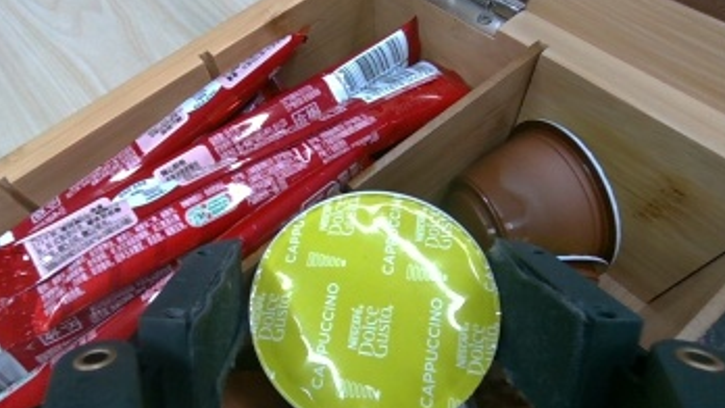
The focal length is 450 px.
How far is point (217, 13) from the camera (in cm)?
27.2
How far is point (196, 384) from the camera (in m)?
0.068
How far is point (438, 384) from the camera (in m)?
0.077
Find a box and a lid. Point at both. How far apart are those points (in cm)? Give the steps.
Box: at (642, 78), depth ≈ 11.5 cm
Lid: at (376, 309), depth ≈ 8.2 cm
Difference across the image ≈ 9.0 cm
Depth difference = 11.5 - 8.2 = 3.3 cm
Straight-line distance = sqrt(difference across the image^2 + depth difference^2) = sqrt(9.0^2 + 3.3^2) = 9.6 cm
